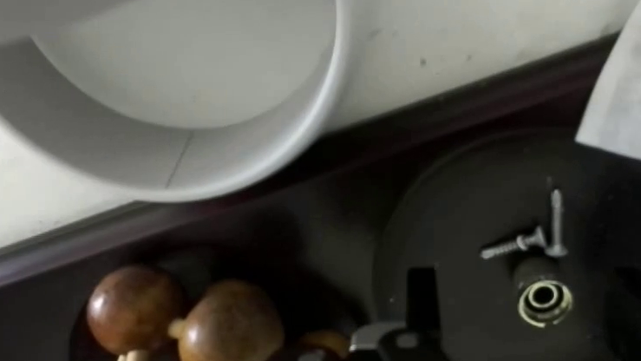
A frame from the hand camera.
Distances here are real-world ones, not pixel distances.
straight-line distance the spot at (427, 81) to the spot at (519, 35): 26 mm
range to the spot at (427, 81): 164 mm
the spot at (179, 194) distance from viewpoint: 152 mm
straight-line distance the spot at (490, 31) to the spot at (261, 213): 75 mm
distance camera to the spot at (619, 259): 169 mm
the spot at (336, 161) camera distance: 166 mm
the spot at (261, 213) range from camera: 173 mm
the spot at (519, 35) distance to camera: 157 mm
